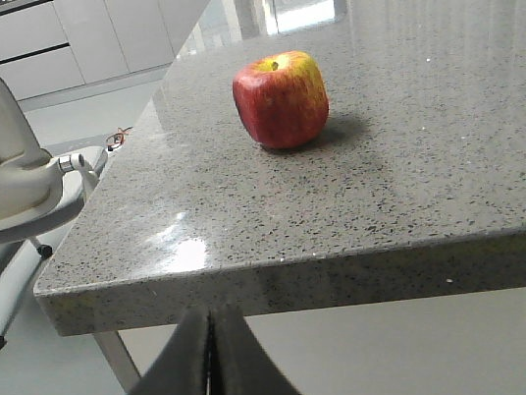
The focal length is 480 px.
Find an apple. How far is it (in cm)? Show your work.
Pixel: (281, 98)
Endpoints: (267, 57), (297, 146)
Span in pixels = sqrt((297 - 267)**2 + (146 - 57)**2) = 94 px
Actual span ~ 7.4 cm
Distance from the camera = focal length * actual span / span in pixels = 480 * 7.4 / 94 = 37.8 cm
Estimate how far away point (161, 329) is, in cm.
30.8
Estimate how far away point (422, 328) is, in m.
0.273
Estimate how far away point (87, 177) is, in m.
1.395
